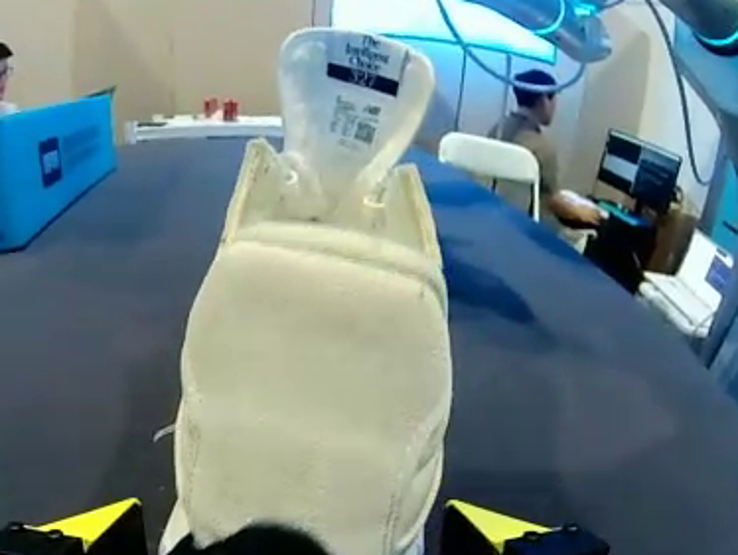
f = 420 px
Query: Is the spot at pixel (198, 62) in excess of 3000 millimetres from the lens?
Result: No.
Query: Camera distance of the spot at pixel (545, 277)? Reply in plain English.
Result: It's 392 millimetres away.
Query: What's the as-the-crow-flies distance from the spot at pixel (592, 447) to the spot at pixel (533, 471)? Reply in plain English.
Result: I get 48 millimetres.
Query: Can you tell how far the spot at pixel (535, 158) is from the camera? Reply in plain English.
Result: 1681 millimetres.
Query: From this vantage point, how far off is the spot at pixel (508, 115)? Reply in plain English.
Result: It's roughly 1846 millimetres from the lens.
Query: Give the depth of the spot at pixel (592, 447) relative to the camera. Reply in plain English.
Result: About 194 millimetres from the camera.
